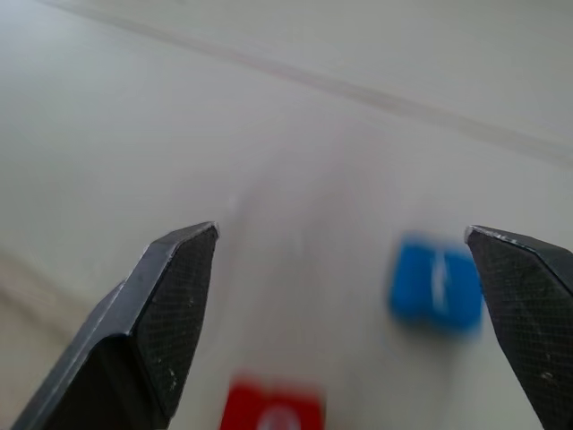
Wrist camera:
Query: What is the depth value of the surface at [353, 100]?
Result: 8.1 inches.
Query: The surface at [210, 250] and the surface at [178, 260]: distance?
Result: 1.0 inches.
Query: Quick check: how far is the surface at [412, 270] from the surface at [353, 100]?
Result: 4.4 inches.
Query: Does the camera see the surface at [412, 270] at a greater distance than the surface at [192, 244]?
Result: Yes.
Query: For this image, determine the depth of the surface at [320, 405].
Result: 4.4 inches.
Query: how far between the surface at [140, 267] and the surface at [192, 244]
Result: 0.6 inches.
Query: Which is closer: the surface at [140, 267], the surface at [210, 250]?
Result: The surface at [140, 267].
